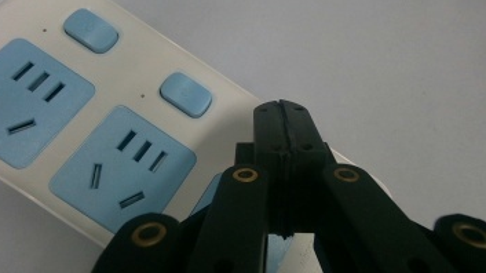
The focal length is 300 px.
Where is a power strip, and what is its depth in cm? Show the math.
Location: (105, 123)
Edge pixels: (31, 197), (146, 25)
Apparent span = √((146 - 31)² + (197 - 25)²) = 207 px
Actual span ≈ 7.0 cm
Distance from the camera = focal length · actual span / apparent span = 300 · 7.0 / 207 = 10.1 cm
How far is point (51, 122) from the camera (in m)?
0.10
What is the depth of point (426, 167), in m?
0.16
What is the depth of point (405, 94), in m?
0.17
